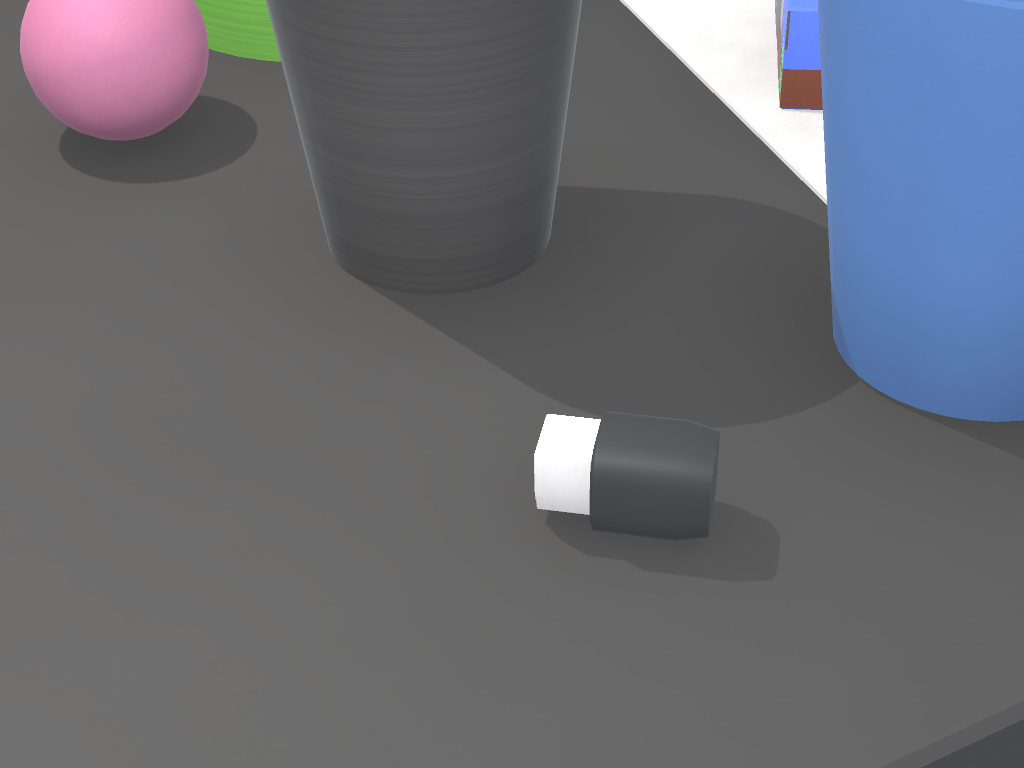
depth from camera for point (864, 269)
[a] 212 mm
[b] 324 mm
b
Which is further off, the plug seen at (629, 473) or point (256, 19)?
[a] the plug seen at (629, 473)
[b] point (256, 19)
b
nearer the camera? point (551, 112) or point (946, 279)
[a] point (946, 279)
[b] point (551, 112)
a
